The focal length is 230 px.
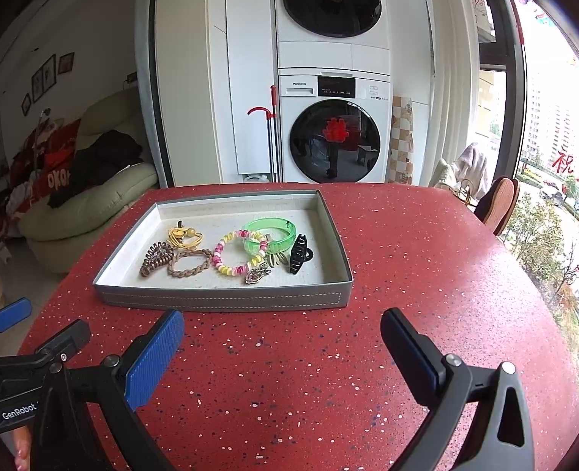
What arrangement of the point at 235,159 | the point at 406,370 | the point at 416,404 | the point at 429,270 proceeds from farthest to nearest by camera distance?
1. the point at 235,159
2. the point at 429,270
3. the point at 416,404
4. the point at 406,370

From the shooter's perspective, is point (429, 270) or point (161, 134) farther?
point (161, 134)

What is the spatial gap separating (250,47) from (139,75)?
0.573m

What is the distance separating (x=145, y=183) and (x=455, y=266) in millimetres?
1167

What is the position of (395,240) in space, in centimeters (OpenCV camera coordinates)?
(15.5, 0.6, 31.6)

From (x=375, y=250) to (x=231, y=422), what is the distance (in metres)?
0.260

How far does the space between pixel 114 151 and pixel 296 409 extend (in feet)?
4.505

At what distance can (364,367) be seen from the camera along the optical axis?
16.6 cm

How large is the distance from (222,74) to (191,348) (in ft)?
4.025

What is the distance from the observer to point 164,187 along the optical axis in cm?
106.3

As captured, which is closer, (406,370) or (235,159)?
(406,370)

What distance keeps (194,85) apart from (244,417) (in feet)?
3.505

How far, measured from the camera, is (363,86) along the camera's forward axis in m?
0.976

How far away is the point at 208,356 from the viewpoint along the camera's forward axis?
0.582 feet

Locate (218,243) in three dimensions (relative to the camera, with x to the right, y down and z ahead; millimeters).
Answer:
(-89, 9, 287)

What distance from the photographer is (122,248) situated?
10.44 inches

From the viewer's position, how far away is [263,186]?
492 mm

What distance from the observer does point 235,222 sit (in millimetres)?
359

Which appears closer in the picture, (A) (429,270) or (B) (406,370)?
(B) (406,370)

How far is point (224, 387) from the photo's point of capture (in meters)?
0.154

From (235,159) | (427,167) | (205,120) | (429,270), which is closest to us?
(429,270)

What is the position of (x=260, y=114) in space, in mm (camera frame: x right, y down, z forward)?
(-152, -652, 1133)

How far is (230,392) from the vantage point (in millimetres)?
150
